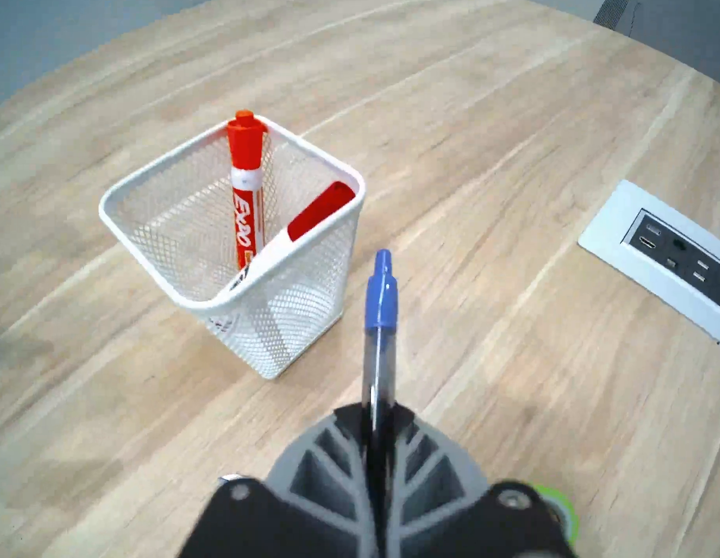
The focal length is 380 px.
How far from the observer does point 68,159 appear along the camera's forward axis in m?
0.38

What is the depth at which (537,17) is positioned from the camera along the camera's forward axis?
24.36 inches

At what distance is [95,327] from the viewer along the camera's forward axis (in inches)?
10.14

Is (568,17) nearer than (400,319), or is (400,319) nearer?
(400,319)

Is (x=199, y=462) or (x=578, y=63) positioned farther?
(x=578, y=63)

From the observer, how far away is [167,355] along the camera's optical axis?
0.24 metres

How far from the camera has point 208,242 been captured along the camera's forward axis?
0.23 metres

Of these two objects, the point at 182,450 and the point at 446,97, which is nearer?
the point at 182,450

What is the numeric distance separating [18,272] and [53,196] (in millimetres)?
94

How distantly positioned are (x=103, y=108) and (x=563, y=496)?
604mm

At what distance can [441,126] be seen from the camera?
394 millimetres

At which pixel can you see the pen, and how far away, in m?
[380,307], 0.119 m

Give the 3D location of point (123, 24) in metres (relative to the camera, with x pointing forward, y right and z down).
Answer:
(1.518, -1.042, -1.132)

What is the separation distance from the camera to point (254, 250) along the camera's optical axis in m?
0.23

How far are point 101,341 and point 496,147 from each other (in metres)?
0.38

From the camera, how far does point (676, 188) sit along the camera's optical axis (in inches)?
13.56

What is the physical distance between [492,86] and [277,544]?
510 mm

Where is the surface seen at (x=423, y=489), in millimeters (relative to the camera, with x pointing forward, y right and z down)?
(75, 13, 44)
